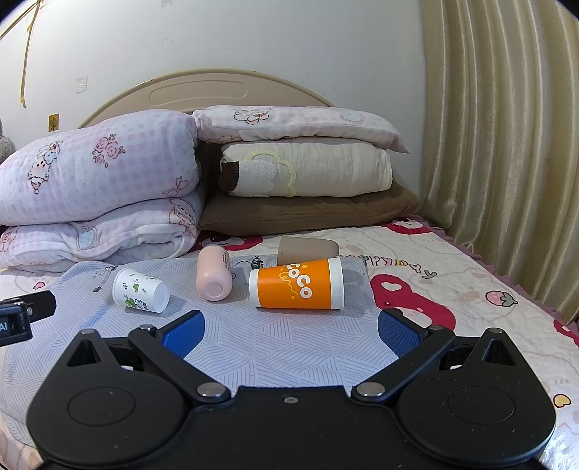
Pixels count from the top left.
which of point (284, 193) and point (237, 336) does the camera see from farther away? point (284, 193)
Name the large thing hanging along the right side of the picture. It is a long beige curtain.
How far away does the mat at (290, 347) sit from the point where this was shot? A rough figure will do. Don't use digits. thirteen inches
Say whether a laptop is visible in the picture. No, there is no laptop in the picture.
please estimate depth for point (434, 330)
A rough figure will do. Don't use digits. three inches
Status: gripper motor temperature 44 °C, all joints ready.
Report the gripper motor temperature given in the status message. 44 °C
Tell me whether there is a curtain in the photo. Yes, a curtain is hanging in the photo.
